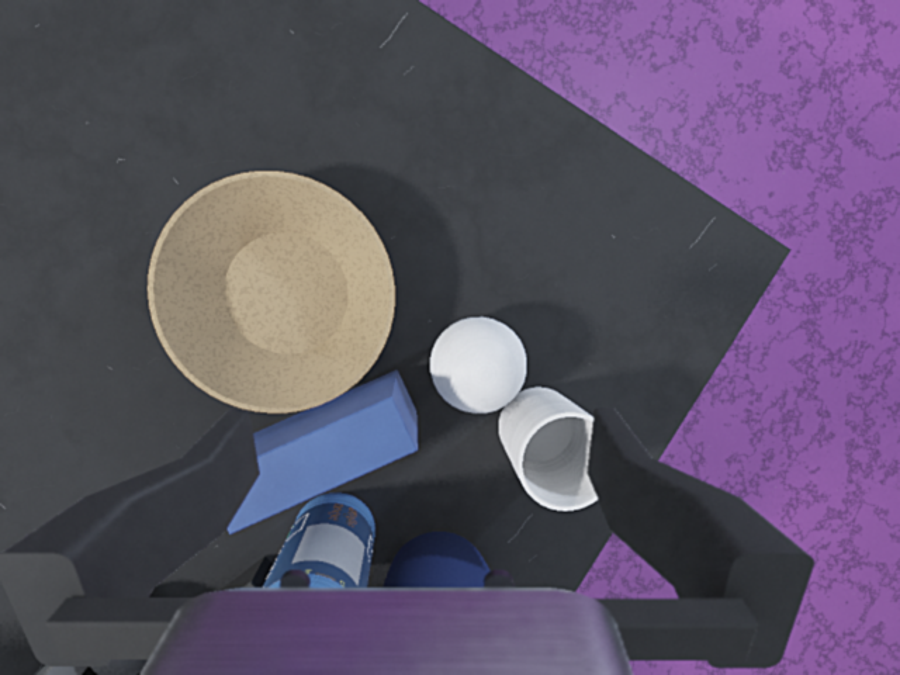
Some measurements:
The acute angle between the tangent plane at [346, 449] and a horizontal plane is 0°.
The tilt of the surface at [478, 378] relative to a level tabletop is 9°.
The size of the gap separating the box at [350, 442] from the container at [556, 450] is 5.4 cm.
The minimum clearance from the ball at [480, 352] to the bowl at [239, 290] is 2.8 cm.
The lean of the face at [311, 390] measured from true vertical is 41°.
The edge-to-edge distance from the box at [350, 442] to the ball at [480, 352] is 2.0 cm.
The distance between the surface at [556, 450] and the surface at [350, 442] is 14.9 cm.
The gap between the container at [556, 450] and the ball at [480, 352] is 0.9 cm.
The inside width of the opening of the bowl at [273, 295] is 12.8 cm.
